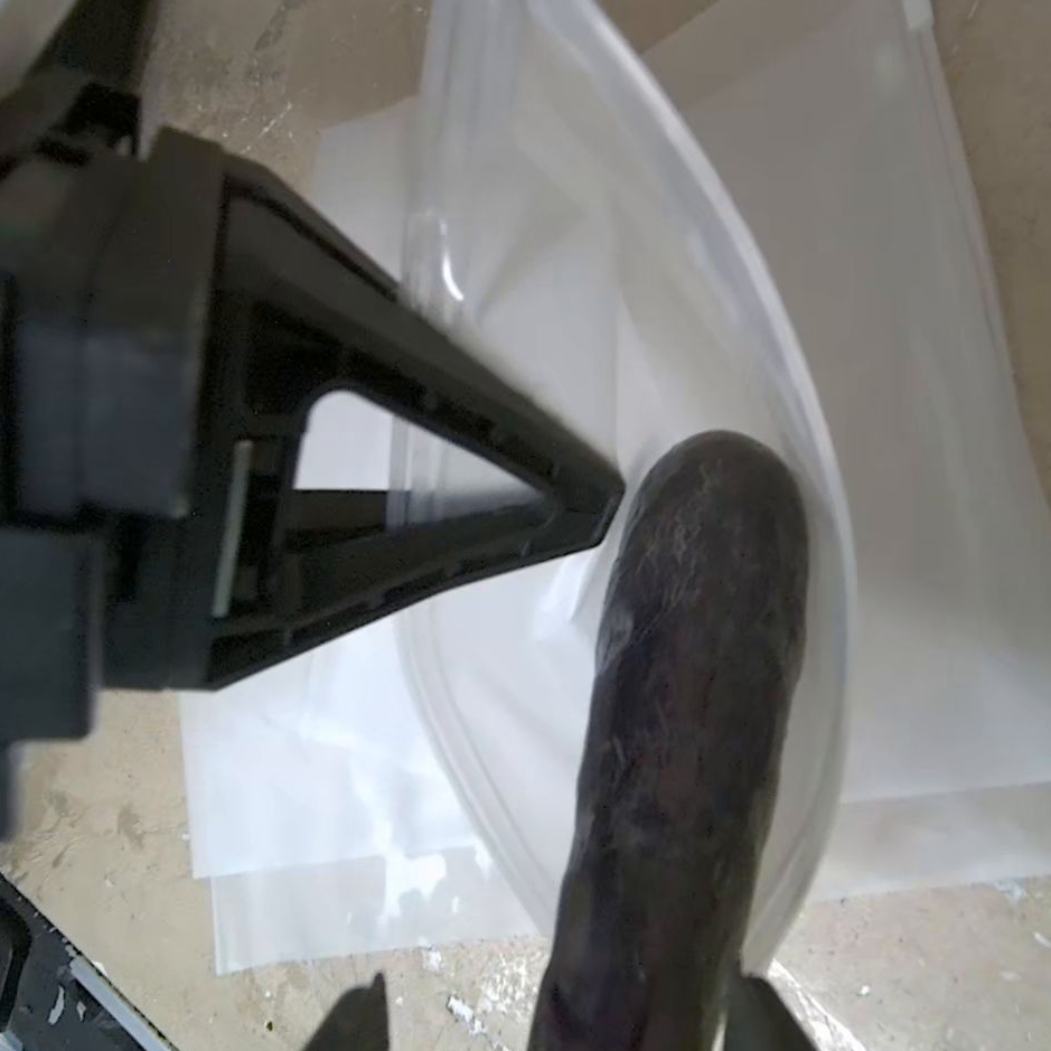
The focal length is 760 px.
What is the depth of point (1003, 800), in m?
0.21
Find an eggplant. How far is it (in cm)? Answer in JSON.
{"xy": [705, 594], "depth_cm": 11.8}
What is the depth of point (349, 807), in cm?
31.1
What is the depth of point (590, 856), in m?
0.11
